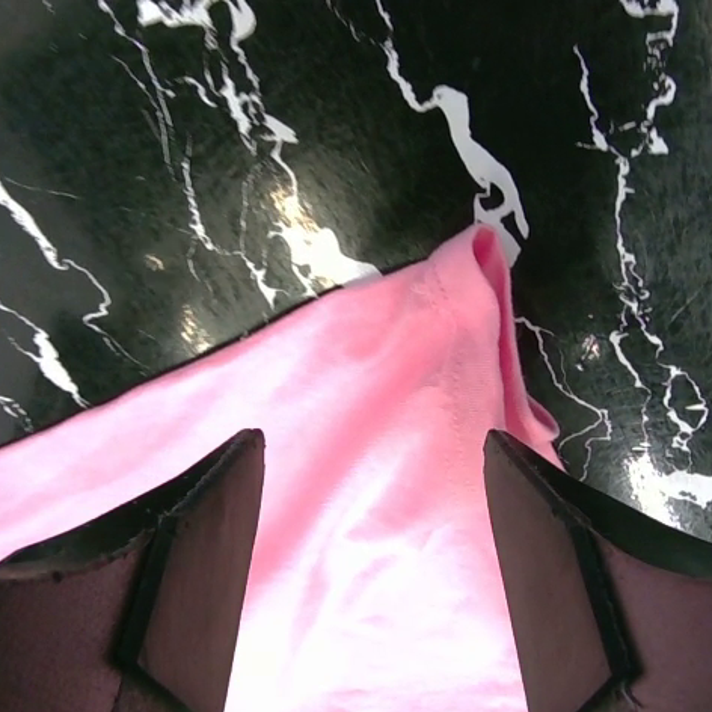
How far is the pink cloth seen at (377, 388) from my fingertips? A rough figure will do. 5 cm
